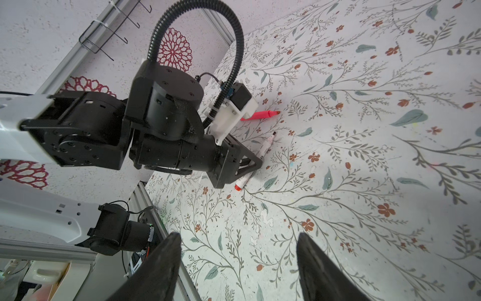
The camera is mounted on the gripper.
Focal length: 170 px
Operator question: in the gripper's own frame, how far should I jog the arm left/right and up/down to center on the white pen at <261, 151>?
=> Move 50 millimeters to the right and 76 millimeters down.
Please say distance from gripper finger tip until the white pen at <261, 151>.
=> Roughly 258 millimeters.
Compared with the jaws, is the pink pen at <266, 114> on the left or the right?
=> For the pink pen at <266, 114>, it's right.
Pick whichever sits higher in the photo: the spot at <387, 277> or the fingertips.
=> In the photo, the fingertips appear higher than the spot at <387, 277>.
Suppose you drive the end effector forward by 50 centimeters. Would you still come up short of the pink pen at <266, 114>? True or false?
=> false
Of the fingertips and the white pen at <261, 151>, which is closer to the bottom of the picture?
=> The fingertips are closer to the bottom edge than the white pen at <261, 151>.
